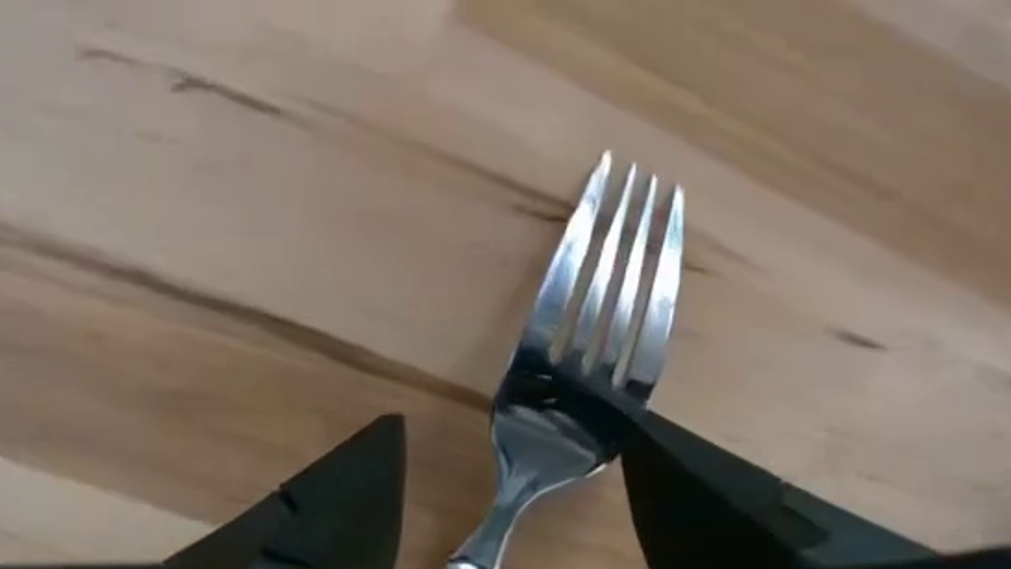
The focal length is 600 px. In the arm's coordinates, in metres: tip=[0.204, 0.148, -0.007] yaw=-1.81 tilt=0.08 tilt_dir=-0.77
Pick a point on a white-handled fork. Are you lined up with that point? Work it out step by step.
White-handled fork: pixel (597, 297)
Spot straight below the gripper: (516, 436)
Gap right in the image ≈ 0.012 m
Gap up in the image ≈ 0.028 m
Image right, in the arm's axes = (cos(yaw), sin(yaw)) = (cos(-1.81), sin(-1.81)) = (-0.237, -0.972)
Image up, in the arm's axes = (-sin(yaw), cos(yaw)) = (0.972, -0.237)
Move = gap right × image right + gap up × image up = 0.012 × (-0.237, -0.972) + 0.028 × (0.972, -0.237) = (0.024, -0.018) m
Goal = tip + move = (0.204, 0.148) + (0.024, -0.018) = (0.228, 0.130) m
Distance to move = √(0.024² + (-0.018)²) = 0.030 m
Lined up (within 0.02 m)? 0.030 ≥ 0.02, so no
